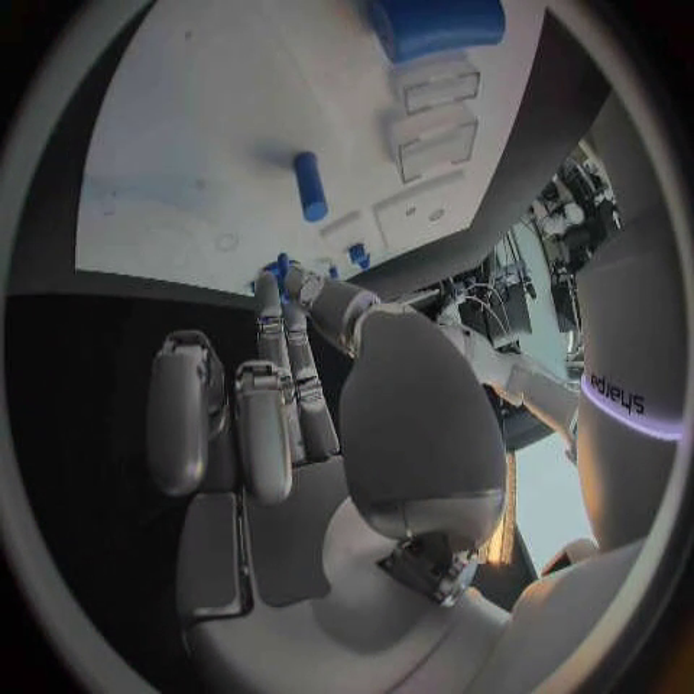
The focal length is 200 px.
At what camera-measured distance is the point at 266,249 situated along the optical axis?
0.675 feet

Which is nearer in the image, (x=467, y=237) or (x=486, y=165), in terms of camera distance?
(x=486, y=165)

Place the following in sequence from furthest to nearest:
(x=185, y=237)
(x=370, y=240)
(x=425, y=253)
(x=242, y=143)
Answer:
1. (x=425, y=253)
2. (x=370, y=240)
3. (x=185, y=237)
4. (x=242, y=143)

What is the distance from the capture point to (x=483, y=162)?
0.147 m

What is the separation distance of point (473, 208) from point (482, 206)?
1.8 cm

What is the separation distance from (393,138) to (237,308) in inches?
12.76

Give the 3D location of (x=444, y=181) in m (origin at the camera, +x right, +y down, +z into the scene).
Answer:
(0.112, -0.144, 0.168)

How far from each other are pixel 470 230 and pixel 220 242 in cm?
41.7

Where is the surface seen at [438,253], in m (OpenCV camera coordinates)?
(0.220, -0.169, 0.397)

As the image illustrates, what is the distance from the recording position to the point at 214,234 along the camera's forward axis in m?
0.149

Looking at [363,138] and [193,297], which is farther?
[193,297]

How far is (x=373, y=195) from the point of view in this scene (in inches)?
7.06

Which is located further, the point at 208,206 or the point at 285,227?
the point at 285,227

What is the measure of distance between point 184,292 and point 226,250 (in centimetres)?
10.3

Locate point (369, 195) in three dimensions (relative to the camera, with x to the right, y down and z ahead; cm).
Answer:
(2.8, -12.4, 17.8)

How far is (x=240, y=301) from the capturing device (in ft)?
1.031

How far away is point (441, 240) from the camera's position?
12.99 inches

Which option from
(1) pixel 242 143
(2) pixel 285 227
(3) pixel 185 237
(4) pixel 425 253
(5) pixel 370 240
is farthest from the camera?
(4) pixel 425 253

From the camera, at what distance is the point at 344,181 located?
15.2cm

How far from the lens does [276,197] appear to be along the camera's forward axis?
0.144 meters

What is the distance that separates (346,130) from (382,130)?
2.9 cm

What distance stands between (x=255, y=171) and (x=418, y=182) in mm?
158

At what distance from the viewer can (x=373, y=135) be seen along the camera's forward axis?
11.4 centimetres
